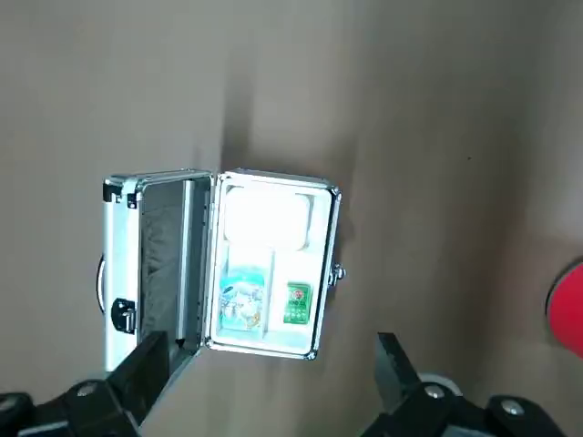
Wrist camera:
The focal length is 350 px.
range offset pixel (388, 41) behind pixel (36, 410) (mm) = 431
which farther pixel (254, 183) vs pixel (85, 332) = pixel (85, 332)
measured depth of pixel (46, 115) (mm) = 556
